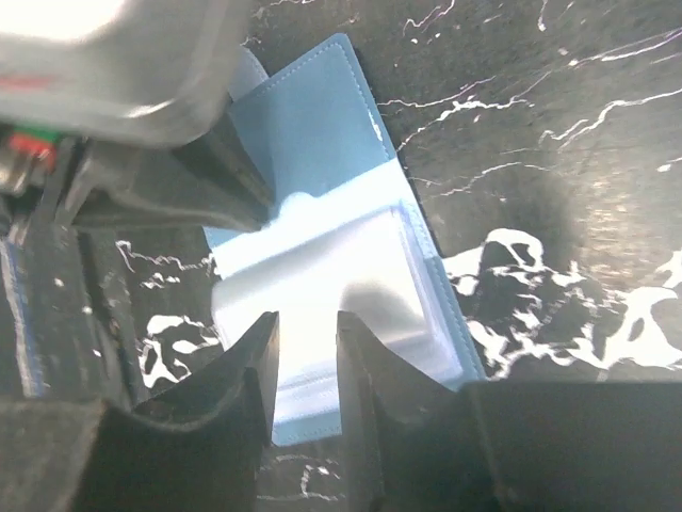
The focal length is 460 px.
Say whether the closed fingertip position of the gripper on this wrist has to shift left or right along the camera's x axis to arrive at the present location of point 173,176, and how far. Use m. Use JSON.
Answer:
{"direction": "left", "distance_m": 0.045}

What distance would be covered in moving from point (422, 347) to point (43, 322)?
25.3 centimetres

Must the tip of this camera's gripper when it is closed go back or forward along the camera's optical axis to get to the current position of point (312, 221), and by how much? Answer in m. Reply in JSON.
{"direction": "forward", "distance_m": 0.062}

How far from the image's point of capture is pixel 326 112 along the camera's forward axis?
0.204 meters

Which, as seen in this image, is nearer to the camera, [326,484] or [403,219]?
[403,219]

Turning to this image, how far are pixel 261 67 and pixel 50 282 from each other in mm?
196

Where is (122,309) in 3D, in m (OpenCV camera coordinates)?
(-0.129, 0.032, 0.264)

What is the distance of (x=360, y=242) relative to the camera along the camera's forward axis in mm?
185

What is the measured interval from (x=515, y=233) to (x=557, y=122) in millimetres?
43

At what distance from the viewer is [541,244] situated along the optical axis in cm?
17.8

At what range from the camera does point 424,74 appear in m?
0.189

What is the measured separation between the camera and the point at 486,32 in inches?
7.07

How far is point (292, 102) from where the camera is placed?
21.0 centimetres

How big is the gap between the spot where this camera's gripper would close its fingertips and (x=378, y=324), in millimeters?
44

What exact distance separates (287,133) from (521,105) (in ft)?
0.324

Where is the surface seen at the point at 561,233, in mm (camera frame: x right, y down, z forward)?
(81, -8, 175)

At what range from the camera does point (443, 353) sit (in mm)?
182

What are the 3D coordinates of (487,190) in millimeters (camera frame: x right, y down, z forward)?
(57, -25, 183)

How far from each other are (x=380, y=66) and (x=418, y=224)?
0.223ft

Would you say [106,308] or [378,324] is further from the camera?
[106,308]

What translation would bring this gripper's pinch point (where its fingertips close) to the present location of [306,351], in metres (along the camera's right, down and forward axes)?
(-0.004, 0.021, 0.053)

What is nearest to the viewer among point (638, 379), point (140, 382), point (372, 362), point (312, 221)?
point (372, 362)

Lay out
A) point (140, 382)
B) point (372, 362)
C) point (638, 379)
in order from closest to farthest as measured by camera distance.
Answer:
point (372, 362)
point (638, 379)
point (140, 382)

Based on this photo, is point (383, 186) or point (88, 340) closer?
point (383, 186)

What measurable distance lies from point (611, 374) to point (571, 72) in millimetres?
110

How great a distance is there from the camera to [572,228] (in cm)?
17.3

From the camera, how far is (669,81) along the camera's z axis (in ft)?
0.525
